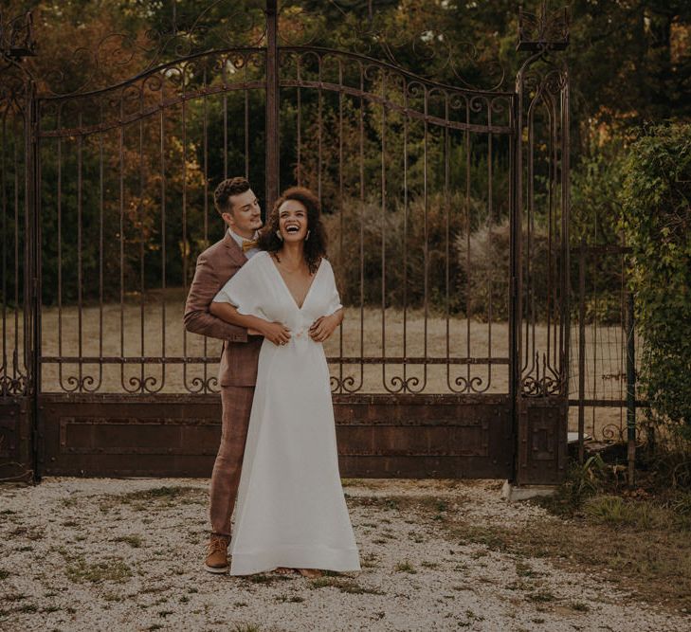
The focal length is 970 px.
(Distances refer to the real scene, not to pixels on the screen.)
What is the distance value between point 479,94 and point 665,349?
1.99m

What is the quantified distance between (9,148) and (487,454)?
44.4ft

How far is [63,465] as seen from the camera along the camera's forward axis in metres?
6.40

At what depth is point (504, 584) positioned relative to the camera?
4531 millimetres

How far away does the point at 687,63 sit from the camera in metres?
19.6

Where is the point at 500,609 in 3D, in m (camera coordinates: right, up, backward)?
(0.66, -1.25, -4.15)

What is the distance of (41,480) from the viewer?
21.4 ft

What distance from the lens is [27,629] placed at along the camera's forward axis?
12.7 ft

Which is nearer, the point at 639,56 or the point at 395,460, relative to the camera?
the point at 395,460

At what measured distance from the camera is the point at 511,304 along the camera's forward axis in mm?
6289

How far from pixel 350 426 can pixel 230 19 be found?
9.05ft

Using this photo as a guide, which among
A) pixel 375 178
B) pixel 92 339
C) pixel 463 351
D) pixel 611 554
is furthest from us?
pixel 375 178

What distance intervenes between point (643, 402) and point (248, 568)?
312cm

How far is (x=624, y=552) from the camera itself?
5062 millimetres

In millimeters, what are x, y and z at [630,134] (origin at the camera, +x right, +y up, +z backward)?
(5583, 3561, -19047)

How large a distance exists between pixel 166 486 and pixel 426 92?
124 inches

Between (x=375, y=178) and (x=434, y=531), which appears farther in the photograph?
(x=375, y=178)

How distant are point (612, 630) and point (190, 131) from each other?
18.0 meters

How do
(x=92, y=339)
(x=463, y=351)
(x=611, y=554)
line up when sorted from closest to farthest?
1. (x=611, y=554)
2. (x=463, y=351)
3. (x=92, y=339)

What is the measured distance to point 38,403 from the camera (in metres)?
6.39

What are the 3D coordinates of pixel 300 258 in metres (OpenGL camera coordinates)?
(-0.21, 0.27, -4.56)

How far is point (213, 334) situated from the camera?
4492mm
